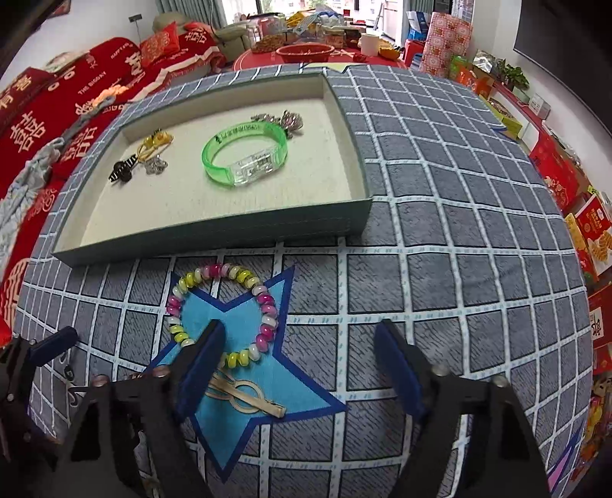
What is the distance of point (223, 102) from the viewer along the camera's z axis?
227mm

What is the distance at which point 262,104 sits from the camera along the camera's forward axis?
234 mm

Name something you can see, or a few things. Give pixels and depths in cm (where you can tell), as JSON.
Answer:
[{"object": "cluttered red table", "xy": [254, 60]}, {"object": "grey-green tray", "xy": [214, 238], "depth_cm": 13.8}, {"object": "green bangle", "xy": [245, 153]}, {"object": "beaded bracelet", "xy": [268, 307]}, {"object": "gold hair clip", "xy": [245, 398], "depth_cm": 10.8}]

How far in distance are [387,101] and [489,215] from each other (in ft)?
0.615

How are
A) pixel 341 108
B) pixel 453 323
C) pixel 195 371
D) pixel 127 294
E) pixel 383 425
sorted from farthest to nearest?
pixel 341 108, pixel 127 294, pixel 453 323, pixel 383 425, pixel 195 371

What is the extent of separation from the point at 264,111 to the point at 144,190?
0.509 feet

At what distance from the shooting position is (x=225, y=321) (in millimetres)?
131

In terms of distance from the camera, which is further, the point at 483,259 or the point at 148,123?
the point at 148,123

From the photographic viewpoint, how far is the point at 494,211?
148mm

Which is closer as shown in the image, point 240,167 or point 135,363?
point 135,363

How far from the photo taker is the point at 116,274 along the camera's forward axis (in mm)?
152

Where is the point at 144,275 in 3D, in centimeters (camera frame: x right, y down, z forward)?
(-11.7, 1.0, 15.0)

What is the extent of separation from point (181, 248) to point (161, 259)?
0.023m

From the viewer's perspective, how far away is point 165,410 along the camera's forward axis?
0.175ft

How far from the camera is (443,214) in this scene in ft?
0.492

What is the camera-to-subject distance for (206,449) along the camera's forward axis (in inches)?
3.81

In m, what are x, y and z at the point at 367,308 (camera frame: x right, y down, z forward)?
(0.038, 0.026, 0.127)

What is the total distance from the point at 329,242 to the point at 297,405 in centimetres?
9.8
